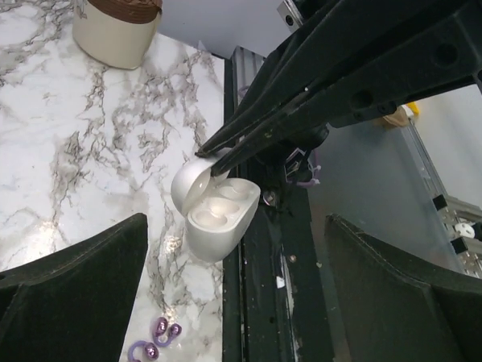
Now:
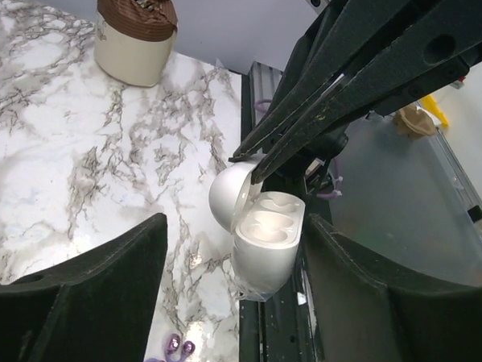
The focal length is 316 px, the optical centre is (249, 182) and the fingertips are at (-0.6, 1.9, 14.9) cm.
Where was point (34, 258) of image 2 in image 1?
[18, 245]
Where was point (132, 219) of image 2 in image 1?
[117, 206]
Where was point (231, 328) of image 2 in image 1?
[215, 311]
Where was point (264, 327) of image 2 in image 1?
[245, 309]
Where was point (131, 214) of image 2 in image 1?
[116, 201]
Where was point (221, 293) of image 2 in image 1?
[205, 278]
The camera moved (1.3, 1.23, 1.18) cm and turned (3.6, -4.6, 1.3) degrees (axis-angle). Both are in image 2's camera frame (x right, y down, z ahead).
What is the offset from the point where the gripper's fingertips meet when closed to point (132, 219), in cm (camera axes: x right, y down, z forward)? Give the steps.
In image 1: (117, 206)
Lens distortion: small
Without the rotation = (117, 206) rotated by (-3.6, 4.6, -1.3) degrees = (146, 228)
Disparity in x = 146 - 132 = 14 px
Pixels from centre = 146 - 249 = -103 px
Depth = (focal length · move right - pixels from centre · move ahead) / disparity = (316 · 1.3 - (-103) · 1.18) / 14 = (410.8 - (-121.54)) / 14 = 532.34 / 14 = 38.0 cm
Right of the camera = (x - centre x) · depth / focal length = (132 - 249) · 38.0 / 316 = -14.1 cm
Down from the camera = (y - centre y) · depth / focal length = (219 - 182) · 38.0 / 316 = 4.4 cm
From the fingertips = (right, down, depth) - fingertips = (-14.1, 4.4, 38.0) - (-0.6, 1.9, 14.9) = (-13.5, 2.5, 23.1) cm
Between the fingers? no
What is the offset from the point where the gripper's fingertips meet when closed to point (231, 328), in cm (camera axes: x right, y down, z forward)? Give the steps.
In image 1: (215, 311)
Lens distortion: small
Without the rotation = (215, 311) rotated by (-3.6, 4.6, -1.3) degrees = (243, 335)
Disparity in x = 243 - 231 = 12 px
Pixels from centre = 243 - 249 = -6 px
Depth = (focal length · move right - pixels from centre · move ahead) / disparity = (316 · 1.3 - (-6) · 1.18) / 12 = (410.8 - (-7.08)) / 12 = 417.88 / 12 = 34.8 cm
Right of the camera = (x - centre x) · depth / focal length = (231 - 249) · 34.8 / 316 = -2.0 cm
Down from the camera = (y - centre y) · depth / focal length = (328 - 182) · 34.8 / 316 = 16.1 cm
From the fingertips = (right, down, depth) - fingertips = (-2.0, 16.1, 34.8) - (-0.6, 1.9, 14.9) = (-1.4, 14.2, 19.9) cm
Between the fingers? no
